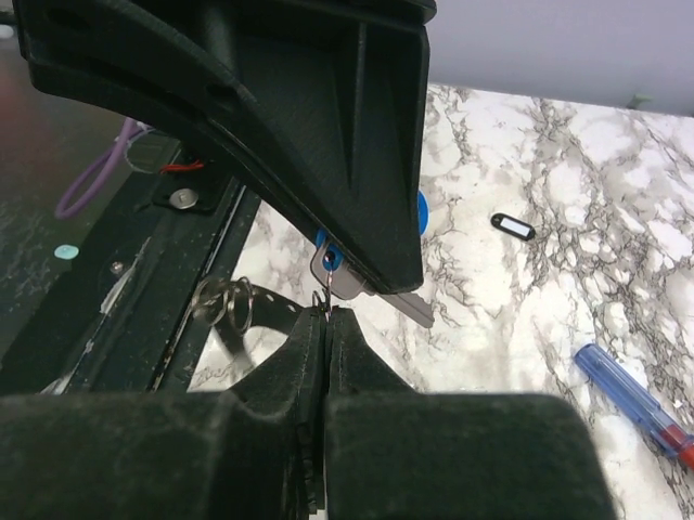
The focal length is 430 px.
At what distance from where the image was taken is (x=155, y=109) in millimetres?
114

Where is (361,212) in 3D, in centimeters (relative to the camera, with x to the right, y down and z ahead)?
(0.3, -1.5, 12.6)

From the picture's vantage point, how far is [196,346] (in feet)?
1.193

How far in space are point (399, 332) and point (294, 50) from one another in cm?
29.3

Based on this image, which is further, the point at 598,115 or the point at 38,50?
the point at 598,115

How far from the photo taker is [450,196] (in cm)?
48.9

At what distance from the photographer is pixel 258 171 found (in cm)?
12.4

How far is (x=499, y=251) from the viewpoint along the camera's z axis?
1.446ft

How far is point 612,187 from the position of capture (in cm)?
51.2

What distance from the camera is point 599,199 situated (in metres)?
0.499

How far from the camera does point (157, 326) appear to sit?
0.371 meters

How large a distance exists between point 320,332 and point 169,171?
43.8 cm

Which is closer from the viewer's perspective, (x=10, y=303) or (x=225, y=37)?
(x=225, y=37)

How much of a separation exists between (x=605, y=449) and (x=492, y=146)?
0.374m

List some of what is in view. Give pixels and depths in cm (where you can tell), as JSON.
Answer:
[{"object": "keyring", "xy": [267, 307]}, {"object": "small black tag", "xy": [512, 225], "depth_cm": 46.0}, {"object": "silver key", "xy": [402, 303], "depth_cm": 14.5}, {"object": "red-and-blue stick", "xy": [634, 399], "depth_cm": 32.9}]

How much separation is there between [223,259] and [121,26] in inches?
13.77

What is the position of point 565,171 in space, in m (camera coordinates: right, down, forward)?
(0.269, -0.114, 0.527)

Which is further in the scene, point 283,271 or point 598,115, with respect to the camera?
point 598,115
